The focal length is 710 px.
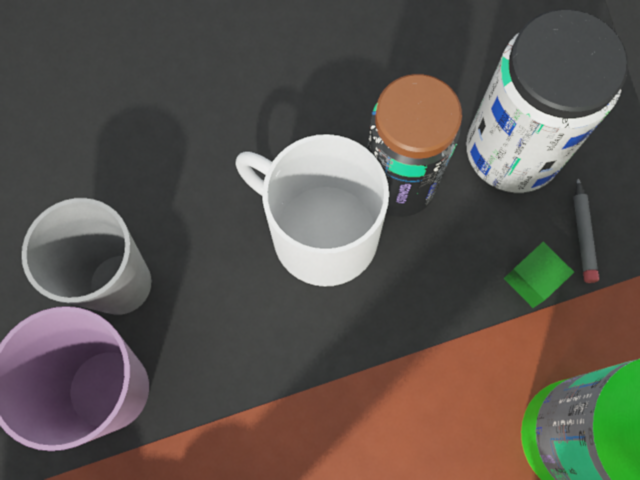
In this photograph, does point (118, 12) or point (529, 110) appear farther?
point (118, 12)

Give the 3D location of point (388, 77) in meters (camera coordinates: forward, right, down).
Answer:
(0.637, 0.061, -0.145)

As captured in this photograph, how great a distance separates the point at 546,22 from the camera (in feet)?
1.568

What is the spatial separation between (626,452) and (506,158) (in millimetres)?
254

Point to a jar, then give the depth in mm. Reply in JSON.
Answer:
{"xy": [546, 98], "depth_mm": 462}

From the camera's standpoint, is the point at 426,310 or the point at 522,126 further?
the point at 426,310

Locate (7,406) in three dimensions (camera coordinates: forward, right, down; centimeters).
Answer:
(46.7, -20.4, 10.9)

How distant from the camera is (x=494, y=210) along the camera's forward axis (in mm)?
602

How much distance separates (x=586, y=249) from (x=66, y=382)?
427 mm

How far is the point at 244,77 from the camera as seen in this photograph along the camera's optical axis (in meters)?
0.639

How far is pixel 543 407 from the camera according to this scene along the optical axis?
1.669 ft

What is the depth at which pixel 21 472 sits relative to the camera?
1.795 ft

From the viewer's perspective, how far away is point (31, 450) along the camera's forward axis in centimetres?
55.1

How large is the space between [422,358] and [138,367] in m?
0.219

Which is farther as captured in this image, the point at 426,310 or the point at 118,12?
the point at 118,12

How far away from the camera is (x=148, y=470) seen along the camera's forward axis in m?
0.546

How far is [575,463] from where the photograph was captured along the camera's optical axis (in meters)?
0.439

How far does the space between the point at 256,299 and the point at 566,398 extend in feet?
0.816
